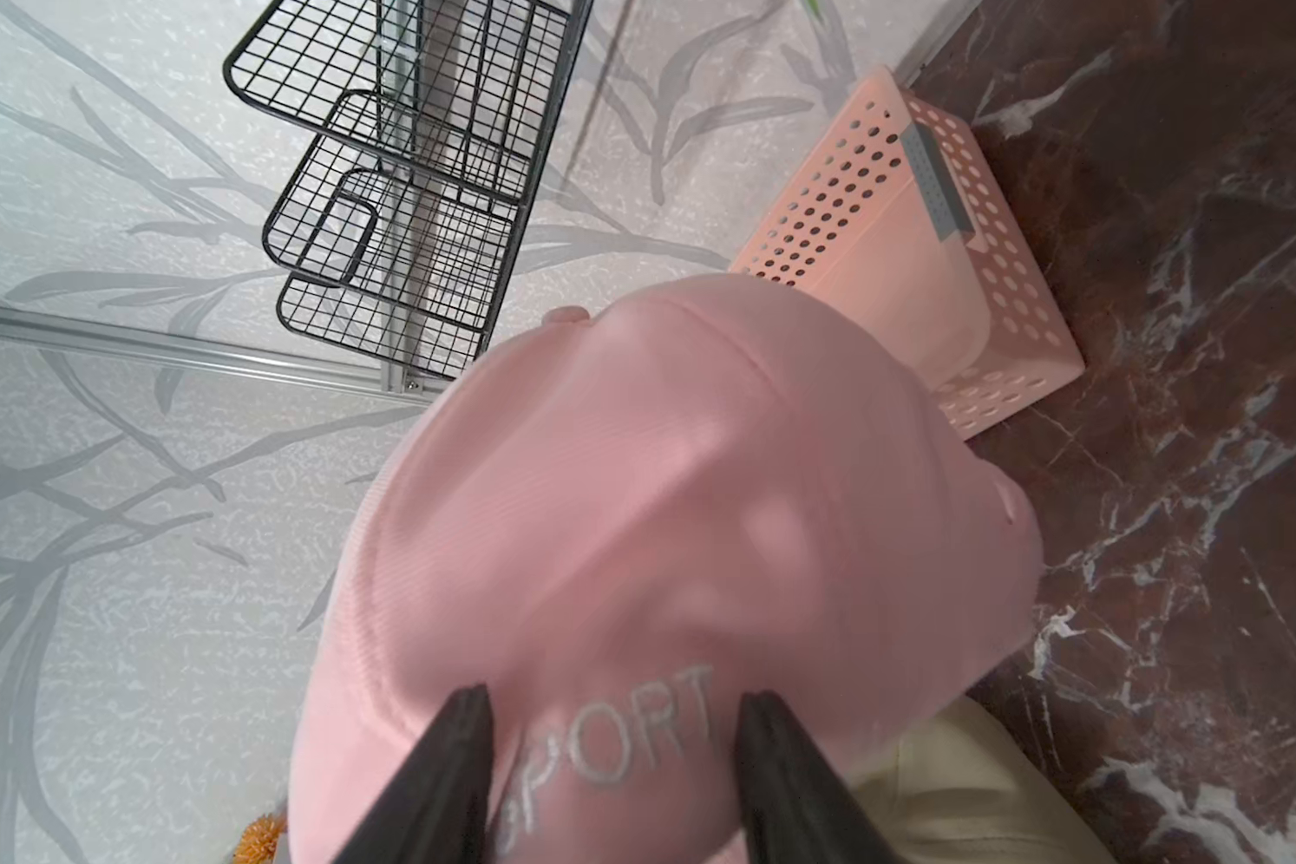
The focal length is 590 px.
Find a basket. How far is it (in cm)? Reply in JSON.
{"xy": [886, 232], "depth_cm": 45.2}
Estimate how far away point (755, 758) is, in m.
0.079
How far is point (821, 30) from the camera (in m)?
0.465
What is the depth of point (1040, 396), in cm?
31.9
